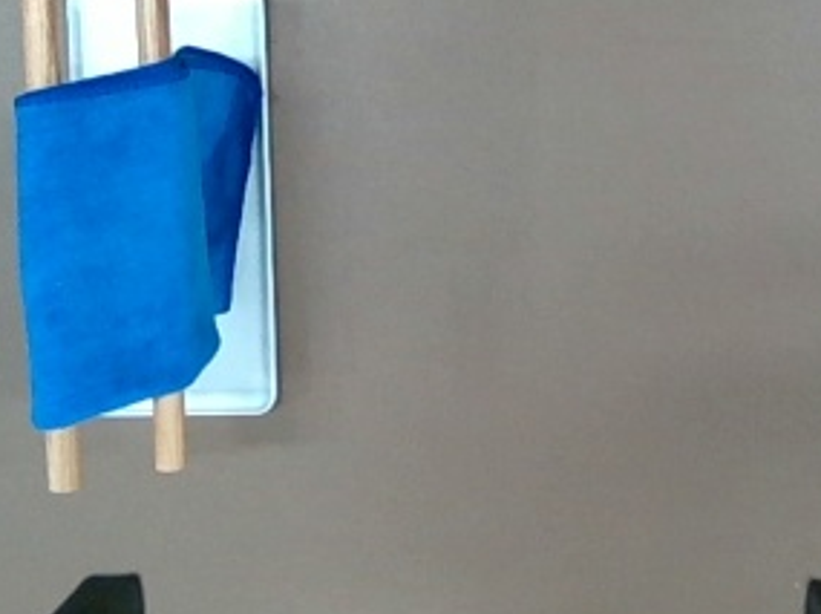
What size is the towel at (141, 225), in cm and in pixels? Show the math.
True size ~ 15.1 cm
Edges: (137, 72), (146, 400)
Size in the image = sqrt((146 - 137)**2 + (400 - 72)**2) = 328 px
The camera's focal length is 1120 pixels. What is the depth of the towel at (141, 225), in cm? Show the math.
Depth = focal length * true size / size in the image = 1120 * 15.1 / 328 = 51.6 cm
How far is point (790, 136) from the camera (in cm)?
63.3
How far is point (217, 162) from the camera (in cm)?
58.7
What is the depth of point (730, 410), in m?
0.65
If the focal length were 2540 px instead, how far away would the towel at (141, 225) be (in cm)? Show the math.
Depth = focal length * true size / size in the image = 2540 * 15.1 / 328 = 116.9 cm
